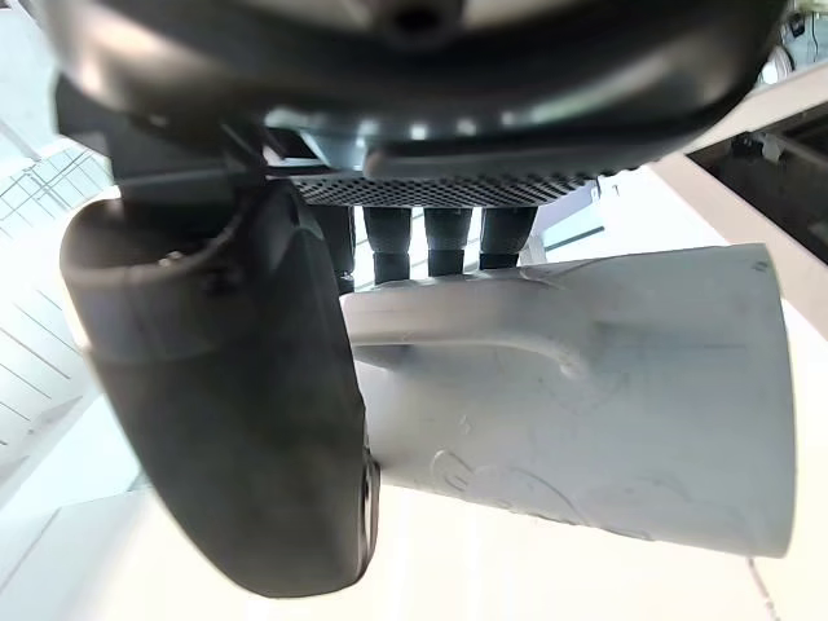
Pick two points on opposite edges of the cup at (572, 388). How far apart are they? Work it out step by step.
True span ≈ 5.9 cm
Opposite edges: (561, 263), (585, 526)
Span in pixels = sqrt((585 - 561)^2 + (526 - 263)^2) = 264 px
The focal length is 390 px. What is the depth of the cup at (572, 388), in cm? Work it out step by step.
Distance = focal length * true span / span in pixels = 390 * 5.9 / 264 = 8.7 cm
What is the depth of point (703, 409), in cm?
7.6
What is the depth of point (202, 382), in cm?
4.8
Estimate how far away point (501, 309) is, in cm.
9.0
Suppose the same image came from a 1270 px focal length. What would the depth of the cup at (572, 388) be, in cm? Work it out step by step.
Distance = focal length * true span / span in pixels = 1270 * 5.9 / 264 = 28.4 cm
